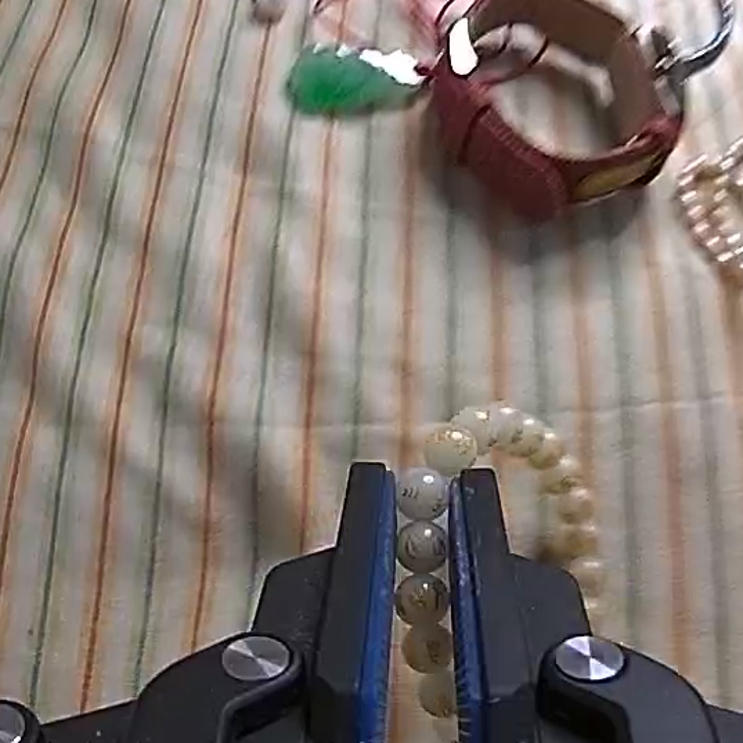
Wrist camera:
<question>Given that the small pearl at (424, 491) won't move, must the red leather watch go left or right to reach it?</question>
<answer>left</answer>
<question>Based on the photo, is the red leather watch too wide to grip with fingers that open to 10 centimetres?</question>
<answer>no</answer>
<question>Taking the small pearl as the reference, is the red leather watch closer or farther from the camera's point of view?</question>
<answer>farther</answer>
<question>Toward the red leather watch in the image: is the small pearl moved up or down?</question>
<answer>up</answer>
